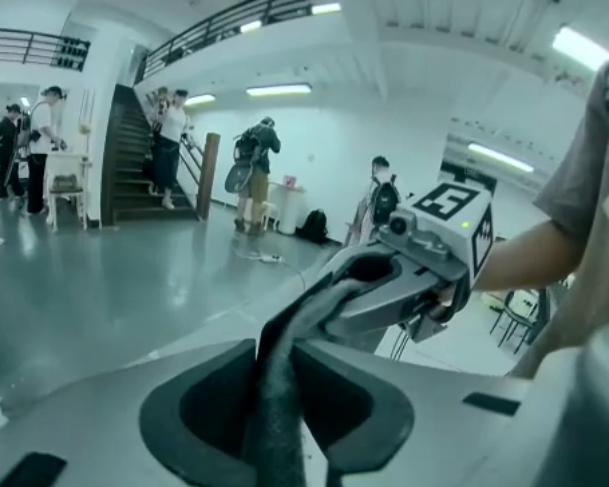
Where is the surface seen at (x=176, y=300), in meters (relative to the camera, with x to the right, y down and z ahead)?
(-0.723, 0.333, 0.979)

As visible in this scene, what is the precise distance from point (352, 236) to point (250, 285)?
181.1 centimetres

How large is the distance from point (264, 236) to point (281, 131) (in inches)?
78.05

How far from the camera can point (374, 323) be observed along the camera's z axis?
148mm

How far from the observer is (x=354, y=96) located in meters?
2.713

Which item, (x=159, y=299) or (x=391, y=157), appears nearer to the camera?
(x=159, y=299)

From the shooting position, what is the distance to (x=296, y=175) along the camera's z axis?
332.3cm

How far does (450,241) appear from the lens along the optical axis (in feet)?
0.563

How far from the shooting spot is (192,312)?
946mm

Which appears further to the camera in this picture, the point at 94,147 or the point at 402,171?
the point at 402,171

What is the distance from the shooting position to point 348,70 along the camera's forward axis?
2309 mm

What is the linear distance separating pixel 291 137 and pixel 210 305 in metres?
3.126

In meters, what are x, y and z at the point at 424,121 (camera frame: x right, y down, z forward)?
(1.722, -1.664, 2.424)

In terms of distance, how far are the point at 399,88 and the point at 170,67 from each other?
4.026 meters

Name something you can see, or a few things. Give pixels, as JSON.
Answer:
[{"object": "strip", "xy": [279, 440]}]

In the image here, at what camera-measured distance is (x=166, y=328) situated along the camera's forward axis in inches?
30.45

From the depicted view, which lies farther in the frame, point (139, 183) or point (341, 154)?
point (341, 154)

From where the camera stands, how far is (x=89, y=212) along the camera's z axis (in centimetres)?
130.8
